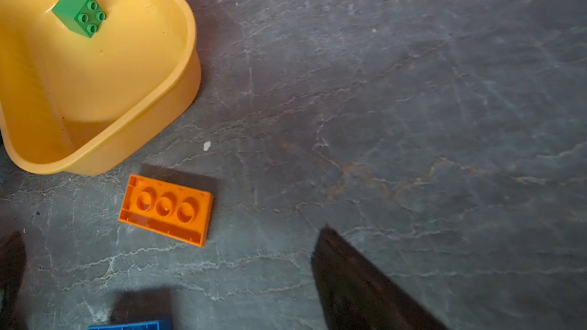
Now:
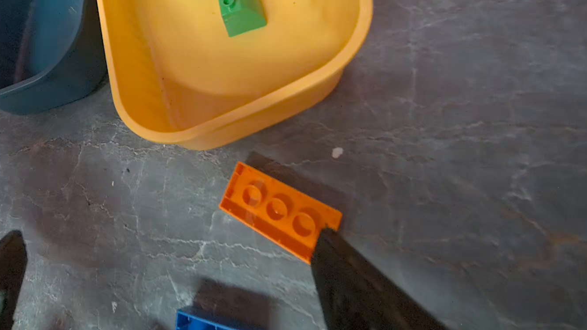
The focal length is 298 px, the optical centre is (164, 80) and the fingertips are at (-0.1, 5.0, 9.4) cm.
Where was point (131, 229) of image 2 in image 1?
[45, 269]
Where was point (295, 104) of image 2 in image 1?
[162, 114]
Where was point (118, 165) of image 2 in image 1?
[28, 211]
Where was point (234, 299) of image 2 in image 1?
[142, 300]
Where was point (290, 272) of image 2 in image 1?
[183, 258]
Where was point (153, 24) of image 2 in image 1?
[49, 70]
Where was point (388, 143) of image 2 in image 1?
[240, 129]
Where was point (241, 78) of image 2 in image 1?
[129, 102]
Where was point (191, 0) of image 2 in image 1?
[81, 42]
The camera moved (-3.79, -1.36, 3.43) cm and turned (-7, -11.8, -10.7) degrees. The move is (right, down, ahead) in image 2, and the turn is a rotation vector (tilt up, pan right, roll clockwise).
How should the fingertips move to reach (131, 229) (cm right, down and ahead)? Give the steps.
Same point in image 1: (45, 269)
Lens distortion: small
Corrected for the turn = (45, 269) rotated by (7, 11.8, 10.7) degrees = (91, 195)
Disparity in x = 91 − 131 = -40 px
Pixels from centre = 91 − 164 = -73 px
Depth = (focal length × move right − pixels from centre × move ahead) ÷ disparity = (298 × (-3.79) − (-73) × 3.43) ÷ (-40) = (-1129.42 − (-250.39)) ÷ (-40) = -879.03 ÷ (-40) = 22.0 cm
Right of the camera ≈ -2.5 cm
Down from the camera ≈ 10.3 cm
Offset = (right, down, depth) − fingertips = (-2.5, 10.3, 22.0) − (-0.1, 5.0, 9.4) = (-2.4, 5.3, 12.6) cm
Would closing now pinch that exact spot? no
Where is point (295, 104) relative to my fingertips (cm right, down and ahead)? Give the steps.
Same point in image 1: (162, 114)
Lens distortion: small
Corrected for the turn = (162, 114) rotated by (7, 11.8, 10.7) degrees = (221, 83)
Disparity in x = 221 − 295 = -74 px
Pixels from centre = 221 − 164 = 57 px
Depth = (focal length × move right − pixels from centre × move ahead) ÷ disparity = (298 × (-3.79) − 57 × 3.43) ÷ (-74) = (-1129.42 − 195.51) ÷ (-74) = -1324.93 ÷ (-74) = 17.9 cm
Right of the camera = (x − centre x) × depth ÷ focal length = (295 − 164) × 17.9 ÷ 298 = 7.9 cm
Down from the camera = (y − centre y) × depth ÷ focal length = (104 − 80) × 17.9 ÷ 298 = 1.4 cm
Offset = (right, down, depth) − fingertips = (7.9, 1.4, 17.9) − (-0.1, 5.0, 9.4) = (8.0, -3.6, 8.5) cm
Would closing now pinch that exact spot? no
